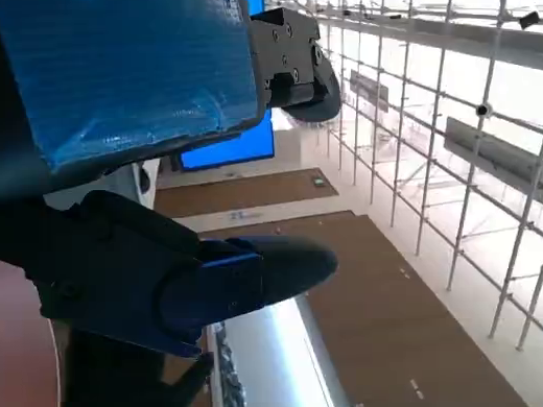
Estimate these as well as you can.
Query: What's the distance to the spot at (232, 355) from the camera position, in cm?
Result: Estimated at 283.5 centimeters.
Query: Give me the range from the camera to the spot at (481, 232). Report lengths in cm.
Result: The depth is 321.4 centimeters.
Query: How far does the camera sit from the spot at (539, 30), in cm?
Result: 244.8 centimeters, roughly.
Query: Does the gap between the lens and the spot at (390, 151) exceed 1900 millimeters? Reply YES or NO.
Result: YES
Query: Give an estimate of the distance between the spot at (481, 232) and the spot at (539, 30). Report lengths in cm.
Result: The distance is about 146.9 centimeters.
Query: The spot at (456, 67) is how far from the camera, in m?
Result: Around 3.340 meters.
